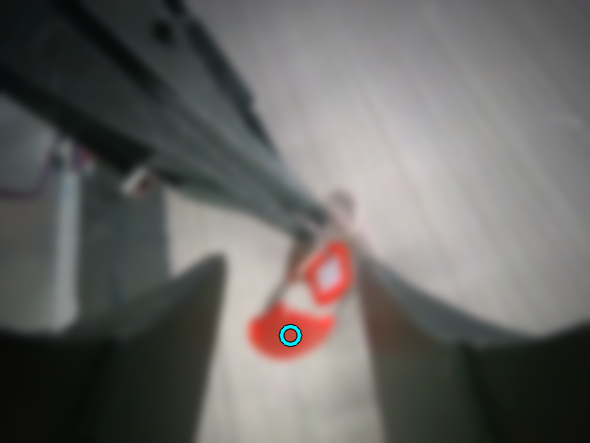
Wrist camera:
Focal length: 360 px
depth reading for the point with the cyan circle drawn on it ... 19 cm
